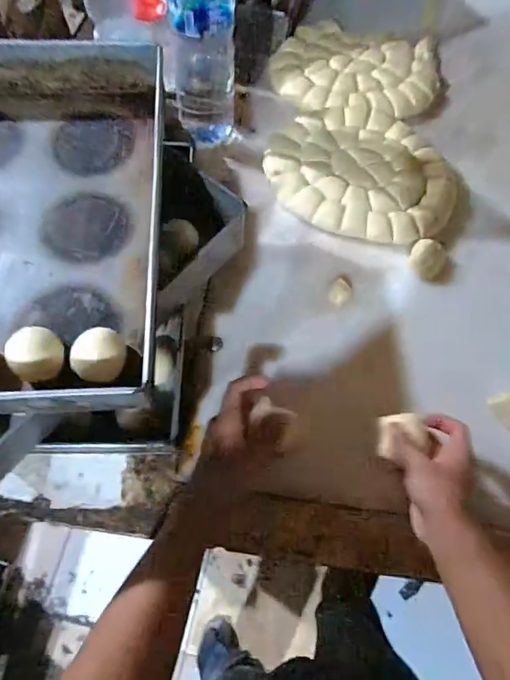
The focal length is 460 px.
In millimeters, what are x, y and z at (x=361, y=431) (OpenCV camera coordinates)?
(131, 113, 573)

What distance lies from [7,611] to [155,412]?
109.8 centimetres

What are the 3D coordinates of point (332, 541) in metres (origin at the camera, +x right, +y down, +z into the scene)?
(0.088, 0.229, 0.529)

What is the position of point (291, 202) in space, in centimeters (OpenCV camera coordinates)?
(5.2, -19.9, 67.1)

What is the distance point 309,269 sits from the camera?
0.64m

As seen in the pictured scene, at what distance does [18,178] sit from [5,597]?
3.986 feet

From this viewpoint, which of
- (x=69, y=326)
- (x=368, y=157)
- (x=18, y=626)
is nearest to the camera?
(x=69, y=326)

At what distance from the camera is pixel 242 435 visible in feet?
1.65

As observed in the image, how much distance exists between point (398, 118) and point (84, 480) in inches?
27.78

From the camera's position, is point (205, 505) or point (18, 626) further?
point (18, 626)

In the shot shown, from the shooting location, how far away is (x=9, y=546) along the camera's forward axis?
49.67 inches

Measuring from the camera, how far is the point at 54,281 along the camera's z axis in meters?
0.45

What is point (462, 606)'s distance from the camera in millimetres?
398

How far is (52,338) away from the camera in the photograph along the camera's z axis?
1.333ft

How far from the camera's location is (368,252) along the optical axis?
25.64 inches

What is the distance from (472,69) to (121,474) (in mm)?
876

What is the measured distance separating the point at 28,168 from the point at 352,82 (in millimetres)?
538

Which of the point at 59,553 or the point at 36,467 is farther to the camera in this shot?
the point at 59,553

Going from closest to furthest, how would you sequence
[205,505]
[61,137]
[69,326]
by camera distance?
[69,326]
[205,505]
[61,137]

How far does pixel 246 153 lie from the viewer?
0.72 m

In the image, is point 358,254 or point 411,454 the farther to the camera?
point 358,254

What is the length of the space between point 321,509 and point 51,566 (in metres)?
1.11

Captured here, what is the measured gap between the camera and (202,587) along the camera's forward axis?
1.31 metres
